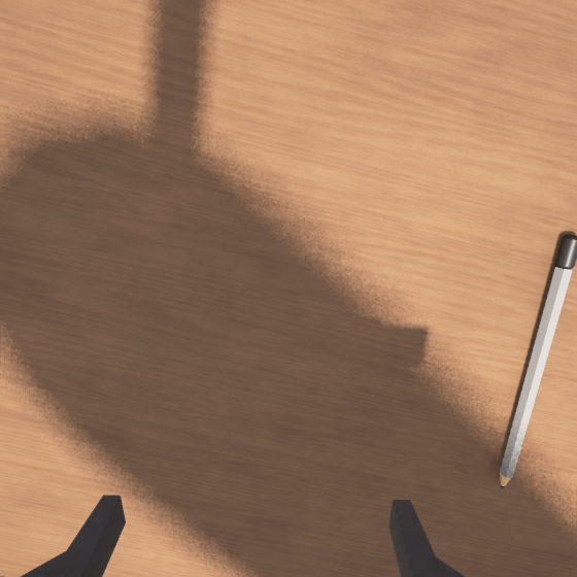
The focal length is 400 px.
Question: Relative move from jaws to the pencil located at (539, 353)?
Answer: 0.123 m to the right, 0.013 m up, 0.072 m forward.

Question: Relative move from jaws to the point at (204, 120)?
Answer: 0.025 m to the left, 0.111 m up, 0.084 m forward.

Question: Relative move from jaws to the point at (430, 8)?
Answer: 0.060 m to the right, 0.148 m up, 0.083 m forward.

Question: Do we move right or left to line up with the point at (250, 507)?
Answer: Left.

